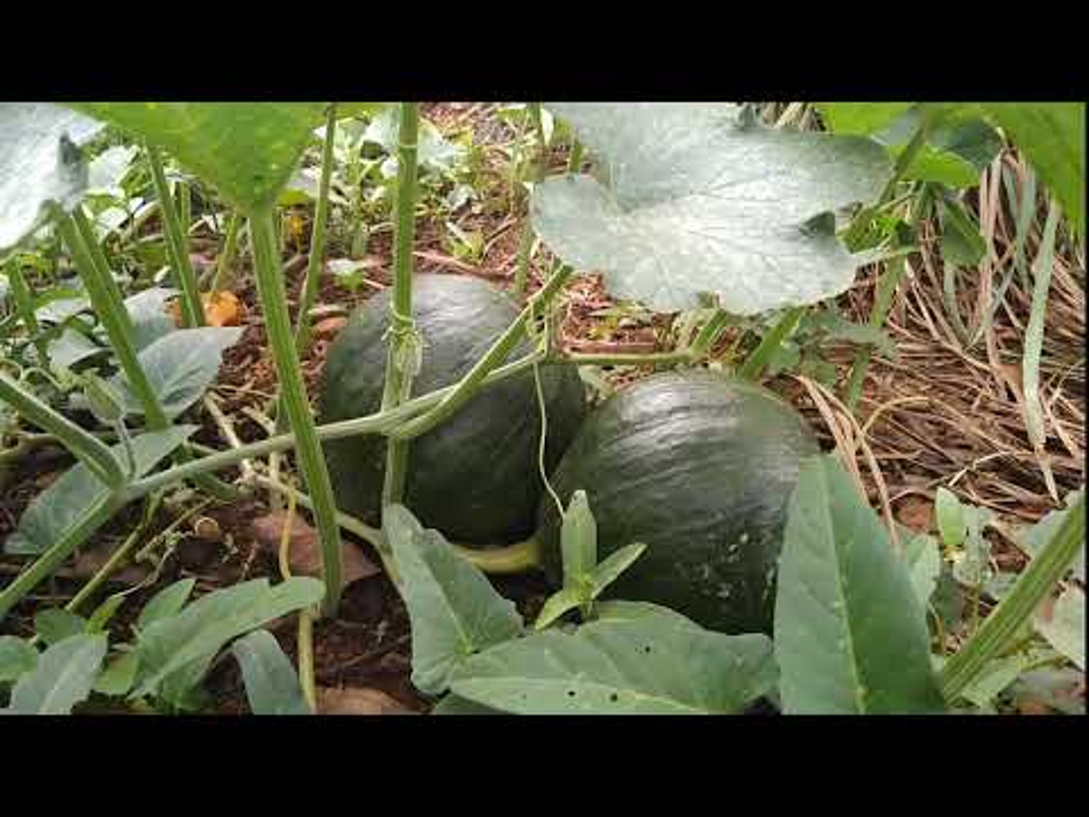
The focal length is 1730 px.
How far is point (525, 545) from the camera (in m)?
1.36
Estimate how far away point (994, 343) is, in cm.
152.3
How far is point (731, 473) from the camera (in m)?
1.22
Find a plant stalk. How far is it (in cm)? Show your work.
Location: (400, 307)
Edge pixels: (395, 502), (409, 103)
Apparent size = √((409 − 395)² + (502 − 103)²) = 399 px
Real size ≈ 28.6 cm
Distance = focal length × real size ÷ apparent size = 1730 × 28.6 ÷ 399 = 124.0 cm
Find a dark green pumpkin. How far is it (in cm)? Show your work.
Location: (688, 493)
Edge pixels: (649, 377), (736, 632)
Apparent size = √((736 − 649)² + (632 − 377)²) = 269 px
Real size ≈ 19.1 cm
Distance = focal length × real size ÷ apparent size = 1730 × 19.1 ÷ 269 = 122.8 cm
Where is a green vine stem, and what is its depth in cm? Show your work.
Location: (325, 432)
Edge pixels: (125, 491), (538, 359)
Apparent size = √((538 − 125)² + (491 − 359)²) = 434 px
Real size ≈ 31.1 cm
Distance = focal length × real size ÷ apparent size = 1730 × 31.1 ÷ 434 = 124.0 cm
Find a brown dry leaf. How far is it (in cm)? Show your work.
Location: (307, 548)
Edge pixels: (252, 525), (375, 575)
Apparent size = √((375 − 252)² + (575 − 525)²) = 133 px
Real size ≈ 10.6 cm
Distance = focal length × real size ÷ apparent size = 1730 × 10.6 ÷ 133 = 137.9 cm
